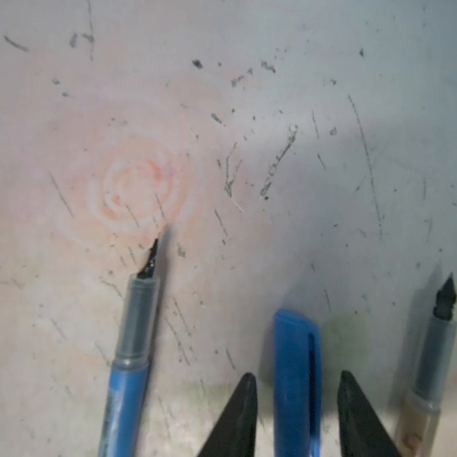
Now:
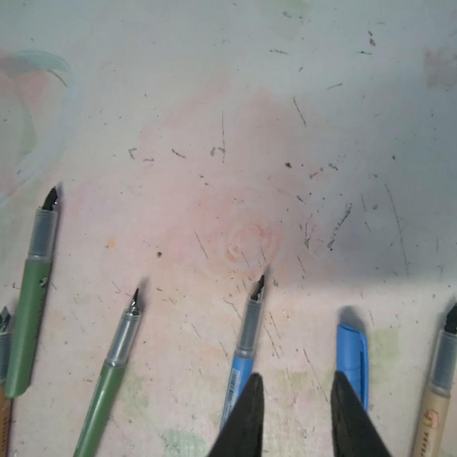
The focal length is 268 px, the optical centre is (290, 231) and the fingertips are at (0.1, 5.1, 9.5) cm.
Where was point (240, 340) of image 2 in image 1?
[120, 343]
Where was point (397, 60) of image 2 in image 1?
out of view
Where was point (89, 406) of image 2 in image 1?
out of view
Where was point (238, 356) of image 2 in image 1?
[117, 368]
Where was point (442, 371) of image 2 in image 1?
[429, 376]
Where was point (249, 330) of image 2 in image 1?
[134, 327]
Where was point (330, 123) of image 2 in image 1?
out of view
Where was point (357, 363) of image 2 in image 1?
[306, 368]
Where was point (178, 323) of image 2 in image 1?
[28, 318]
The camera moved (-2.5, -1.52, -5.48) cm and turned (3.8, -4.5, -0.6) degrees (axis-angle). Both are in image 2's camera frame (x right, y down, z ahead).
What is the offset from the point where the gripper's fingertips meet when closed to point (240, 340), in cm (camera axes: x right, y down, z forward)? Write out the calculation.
In image 1: (120, 343)
Lens distortion: small
Corrected for the turn = (120, 343) rotated by (-3.8, 4.5, 0.6) degrees = (143, 357)
Disparity in x = 143 - 240 = -97 px
Pixels from centre = 143 - 290 = -147 px
Depth = (focal length * move right - pixels from centre * move ahead) / disparity = (268 * (-2.5) - (-147) * (-5.48)) / (-97) = (-670 - 805.56) / (-97) = -1475.56 / (-97) = 15.2 cm
Right of the camera ≈ -2.9 cm
Down from the camera ≈ 5.8 cm
From the fingertips = (right, down, depth) - fingertips = (-2.9, 5.8, 15.2) - (0.1, 5.1, 9.5) = (-3.0, 0.7, 5.7) cm
Between the fingers? no
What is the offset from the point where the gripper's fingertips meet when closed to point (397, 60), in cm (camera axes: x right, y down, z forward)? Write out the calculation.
In image 1: out of view, so can't triangulate
Depth ≈ 15.9 cm
Right of the camera ≈ 6.3 cm
Down from the camera ≈ -9.5 cm
From the fingertips = (right, down, depth) - fingertips = (6.3, -9.5, 15.9) - (0.1, 5.1, 9.5) = (6.2, -14.6, 6.4) cm
Between the fingers? no
